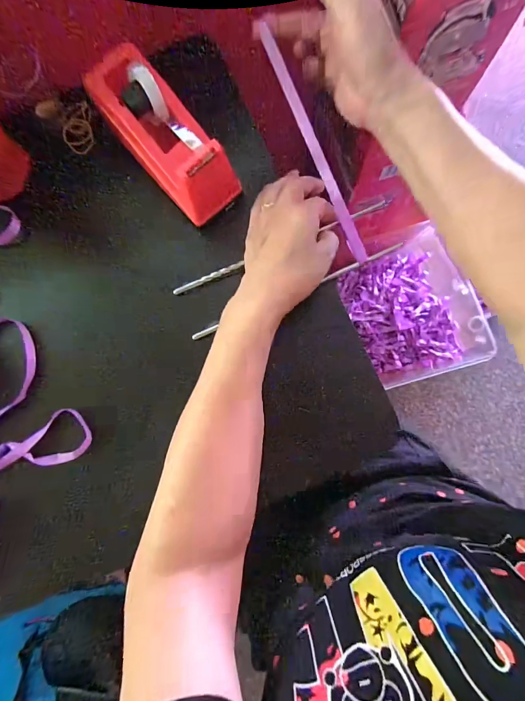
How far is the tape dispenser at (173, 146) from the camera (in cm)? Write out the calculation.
Edges: (100, 62), (226, 207)
Physical size ≈ 17.5 cm
Size in pixels = √((226 - 100)² + (207 - 62)²) = 192 px
Focal length ≈ 330 px
Depth = focal length · physical size / size in pixels = 330 · 17.5 / 192 = 30.1 cm
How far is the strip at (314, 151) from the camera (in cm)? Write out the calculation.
Edges: (256, 21), (365, 263)
Physical size ≈ 24.8 cm
Size in pixels = √((365 - 256)² + (263 - 21)²) = 265 px
Depth = focal length · physical size / size in pixels = 330 · 24.8 / 265 = 30.9 cm
